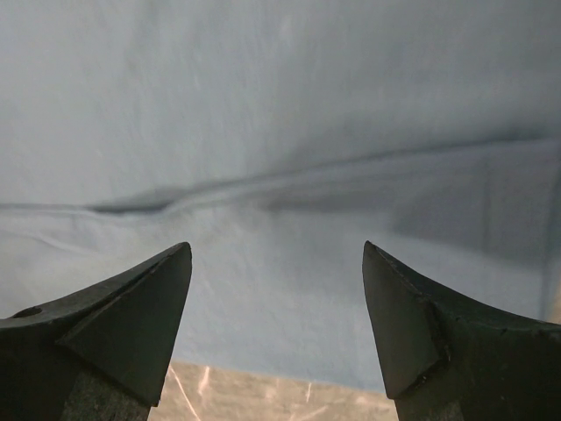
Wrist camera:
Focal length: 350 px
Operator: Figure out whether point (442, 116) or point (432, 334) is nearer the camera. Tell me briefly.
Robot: Closer: point (432, 334)
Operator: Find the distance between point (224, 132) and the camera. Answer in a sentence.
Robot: The depth is 16.8 centimetres.
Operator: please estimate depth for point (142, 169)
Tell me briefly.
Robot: About 19.3 centimetres from the camera.
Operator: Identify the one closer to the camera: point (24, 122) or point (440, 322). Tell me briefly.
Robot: Looks like point (440, 322).
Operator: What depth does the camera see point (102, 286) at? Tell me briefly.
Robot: 9.5 centimetres.
